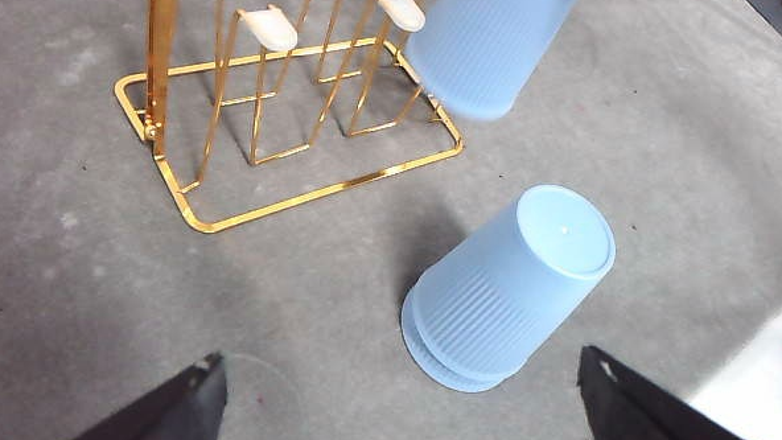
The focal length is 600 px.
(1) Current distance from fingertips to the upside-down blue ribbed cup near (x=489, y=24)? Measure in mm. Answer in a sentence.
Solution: Measured from the fingertips, the upside-down blue ribbed cup near (x=489, y=24) is 171 mm away.
